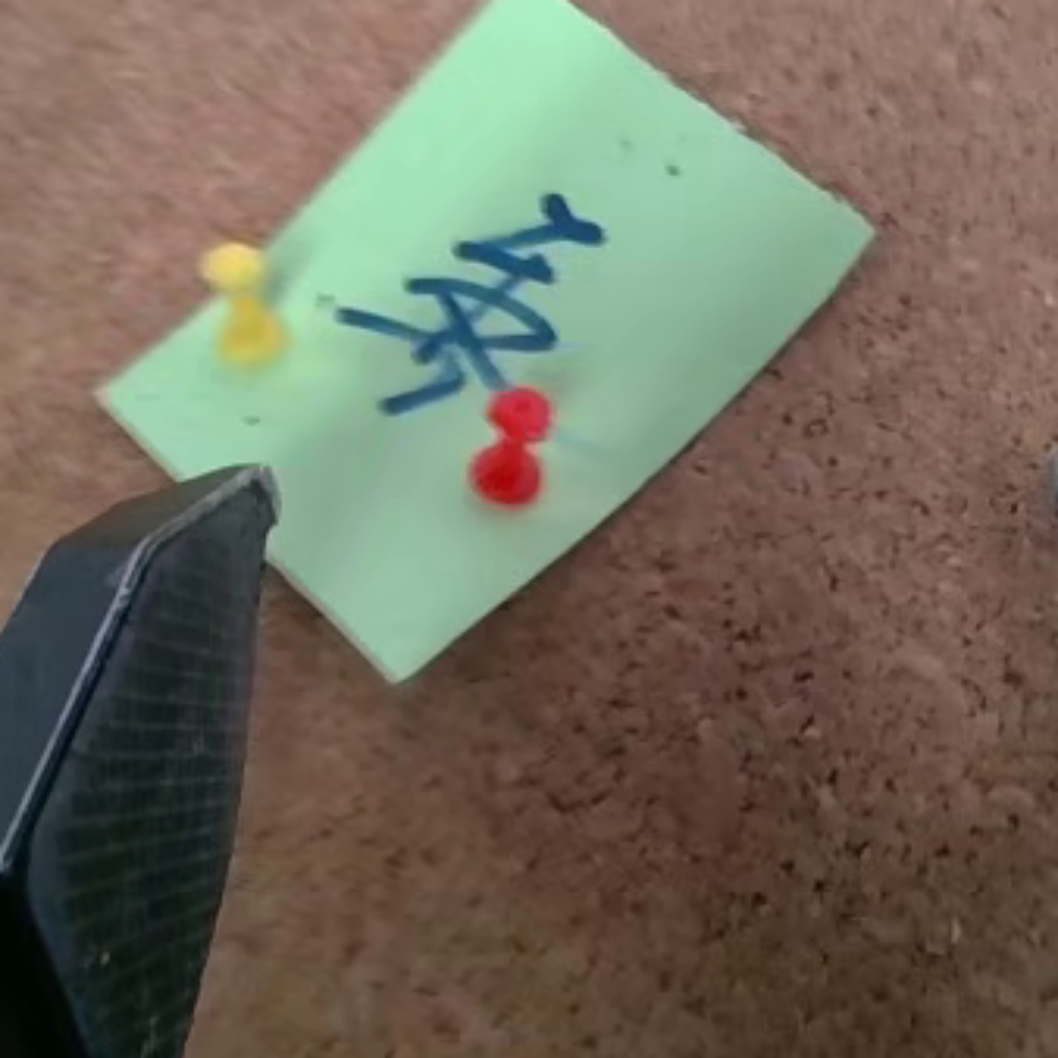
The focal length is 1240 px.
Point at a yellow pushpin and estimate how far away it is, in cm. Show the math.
Location: (236, 270)
Endpoints: (232, 246), (257, 366)
Span in the image = √((257 − 232)² + (366 − 246)²) = 123 px
Physical span ≈ 1.4 cm
Depth = focal length × physical span / span in the image = 1240 × 1.4 / 123 = 14.1 cm
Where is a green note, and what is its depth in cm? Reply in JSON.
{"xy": [715, 255], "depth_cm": 14.1}
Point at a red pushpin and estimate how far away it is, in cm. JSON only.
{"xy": [505, 474], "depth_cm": 12.7}
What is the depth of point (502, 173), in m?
0.149
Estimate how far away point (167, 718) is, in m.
0.076
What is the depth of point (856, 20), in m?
0.158
